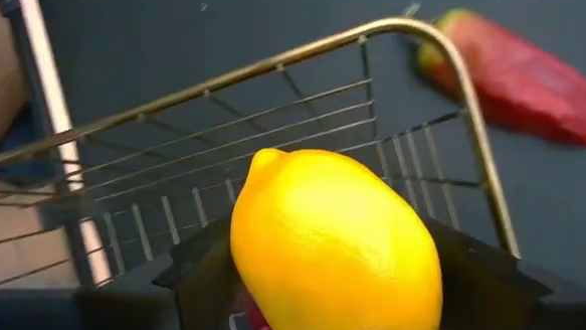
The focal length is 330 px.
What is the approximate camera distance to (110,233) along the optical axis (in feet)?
0.914

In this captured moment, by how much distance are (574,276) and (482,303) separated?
0.615 feet

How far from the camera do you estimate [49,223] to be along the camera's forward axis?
11.30 inches

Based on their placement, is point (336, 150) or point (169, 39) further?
point (169, 39)

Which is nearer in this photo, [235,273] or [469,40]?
[235,273]

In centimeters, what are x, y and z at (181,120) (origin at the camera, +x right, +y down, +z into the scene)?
(-8.8, -3.5, 25.8)

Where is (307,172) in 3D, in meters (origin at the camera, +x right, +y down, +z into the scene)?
(0.004, 0.002, 0.082)

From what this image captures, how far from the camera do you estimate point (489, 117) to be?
0.654ft

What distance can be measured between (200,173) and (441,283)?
8.15 inches

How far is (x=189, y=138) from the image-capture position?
0.844 ft

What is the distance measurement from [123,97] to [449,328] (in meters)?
0.278

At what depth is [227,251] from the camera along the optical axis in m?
0.082

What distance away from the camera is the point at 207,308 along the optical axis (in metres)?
0.072

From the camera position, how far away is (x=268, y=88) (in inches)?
9.44

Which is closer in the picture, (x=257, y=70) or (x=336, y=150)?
(x=257, y=70)

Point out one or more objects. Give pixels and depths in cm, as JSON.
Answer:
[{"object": "yellow lemon", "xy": [334, 254], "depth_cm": 7.4}]

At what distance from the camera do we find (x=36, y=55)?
0.927 feet

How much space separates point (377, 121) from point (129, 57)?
20.4 centimetres
